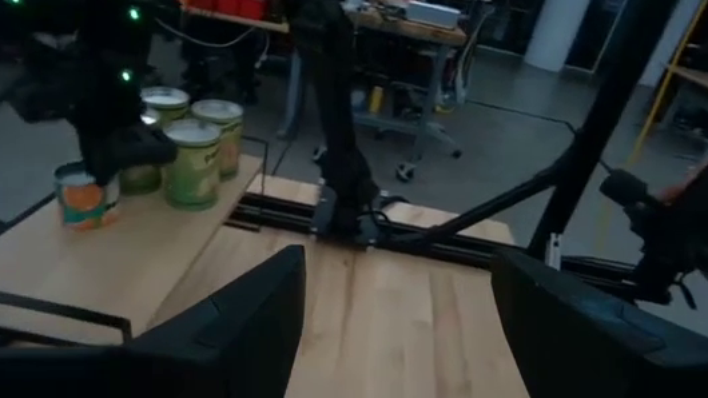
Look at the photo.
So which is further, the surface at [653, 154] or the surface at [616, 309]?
surface at [653, 154]
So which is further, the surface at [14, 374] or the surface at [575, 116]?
surface at [575, 116]
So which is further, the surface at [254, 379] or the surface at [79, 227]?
surface at [79, 227]
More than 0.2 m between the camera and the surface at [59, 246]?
Yes
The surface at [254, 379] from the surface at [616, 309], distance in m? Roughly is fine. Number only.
0.06
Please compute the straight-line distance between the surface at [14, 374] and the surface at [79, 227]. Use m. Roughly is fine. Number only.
0.54
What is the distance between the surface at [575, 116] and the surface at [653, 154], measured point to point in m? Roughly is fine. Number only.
0.94
